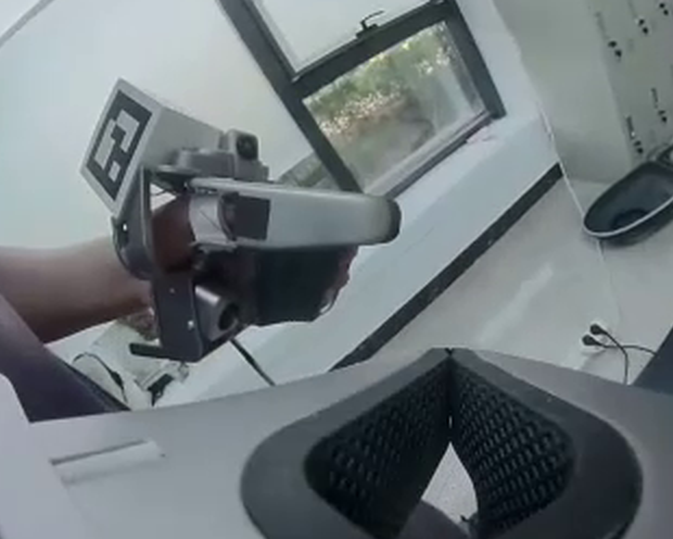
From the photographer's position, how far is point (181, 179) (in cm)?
19.1

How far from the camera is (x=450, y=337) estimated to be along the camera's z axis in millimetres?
1229

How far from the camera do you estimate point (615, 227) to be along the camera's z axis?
92.0 centimetres

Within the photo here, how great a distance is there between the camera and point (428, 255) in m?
1.355

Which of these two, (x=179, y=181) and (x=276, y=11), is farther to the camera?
(x=276, y=11)

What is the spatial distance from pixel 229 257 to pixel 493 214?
4.568 feet

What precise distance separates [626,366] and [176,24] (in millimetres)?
1910

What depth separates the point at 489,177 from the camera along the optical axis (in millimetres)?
1278

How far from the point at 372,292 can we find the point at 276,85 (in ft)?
2.984

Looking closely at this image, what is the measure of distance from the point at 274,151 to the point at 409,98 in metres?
0.668

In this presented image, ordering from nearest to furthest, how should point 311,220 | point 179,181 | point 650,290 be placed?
point 311,220 → point 179,181 → point 650,290

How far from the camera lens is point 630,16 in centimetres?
65.6

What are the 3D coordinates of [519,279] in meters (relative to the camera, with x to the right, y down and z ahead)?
(0.702, 0.066, 1.166)

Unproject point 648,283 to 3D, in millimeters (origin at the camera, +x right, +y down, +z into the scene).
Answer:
(959, 107, 754)

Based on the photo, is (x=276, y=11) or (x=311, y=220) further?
(x=276, y=11)

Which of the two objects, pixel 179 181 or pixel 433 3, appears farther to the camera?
pixel 433 3

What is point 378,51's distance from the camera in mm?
1222

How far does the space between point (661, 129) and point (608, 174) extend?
0.358 m

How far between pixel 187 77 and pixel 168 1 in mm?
317

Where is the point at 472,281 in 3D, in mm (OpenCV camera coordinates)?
(568, 69, 1344)

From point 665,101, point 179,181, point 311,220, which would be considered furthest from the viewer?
point 665,101

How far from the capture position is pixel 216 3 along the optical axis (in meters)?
1.048

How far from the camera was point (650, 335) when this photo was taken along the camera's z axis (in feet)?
2.222
